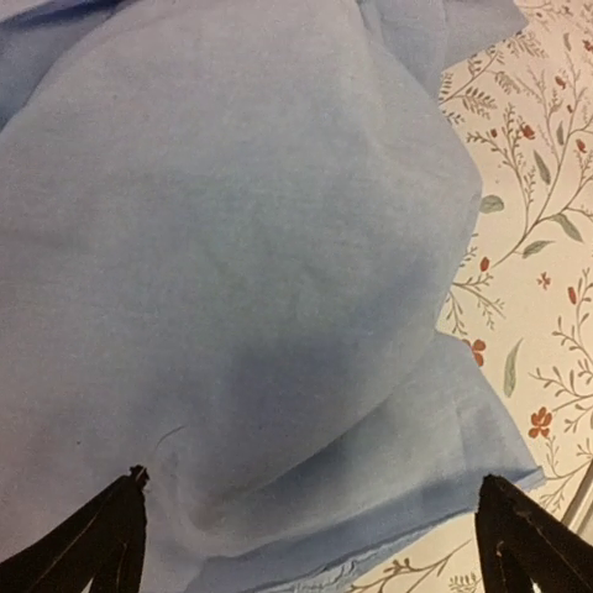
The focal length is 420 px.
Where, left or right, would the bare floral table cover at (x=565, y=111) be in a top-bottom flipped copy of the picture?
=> right
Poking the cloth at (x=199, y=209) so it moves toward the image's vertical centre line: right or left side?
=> left
